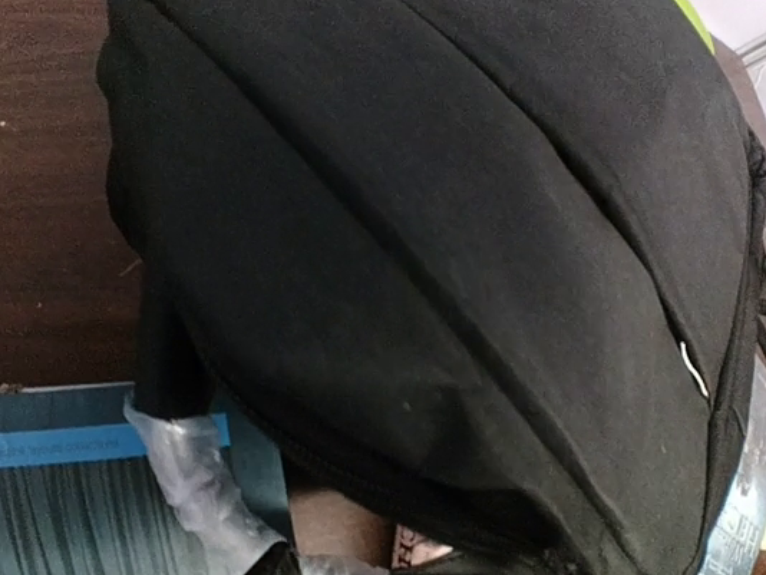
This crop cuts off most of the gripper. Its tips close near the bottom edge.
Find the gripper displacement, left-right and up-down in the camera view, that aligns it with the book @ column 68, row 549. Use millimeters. left by 111 mm and down by 27 mm
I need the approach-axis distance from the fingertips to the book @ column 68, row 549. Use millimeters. 10 mm
